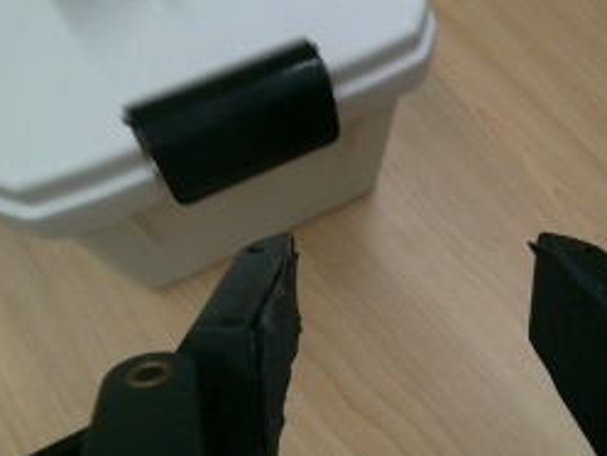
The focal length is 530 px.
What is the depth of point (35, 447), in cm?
26.9
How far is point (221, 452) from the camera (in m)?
0.075
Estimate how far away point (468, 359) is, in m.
0.299
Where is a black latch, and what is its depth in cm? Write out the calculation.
Position in the image: (233, 118)
Opposite edges: (150, 159), (328, 82)
Size in the image = sqrt((328 - 150)^2 + (159 - 82)^2) = 194 px
Real size: about 6.6 cm
Distance from the camera = focal length * real size / size in the image = 530 * 6.6 / 194 = 18.0 cm
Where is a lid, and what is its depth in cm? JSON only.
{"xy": [37, 52], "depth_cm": 18.4}
